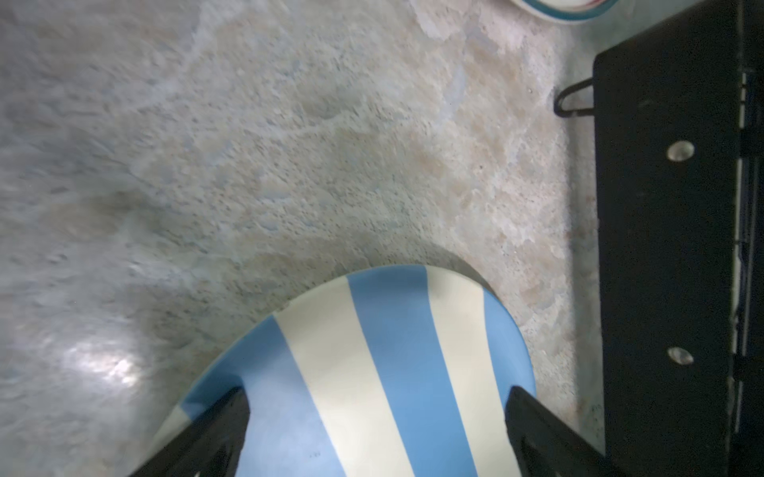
Prompt: If the end effector should aim straight at the striped plate near <392, 330>, what in-plane move is needed, in millimeters?
Response: 8 right, then 2 up

Prompt: how far forward along the approach axis is the striped plate near <392, 330> relative to the finger tips
Measure in millimeters. Digits only.
Response: 29

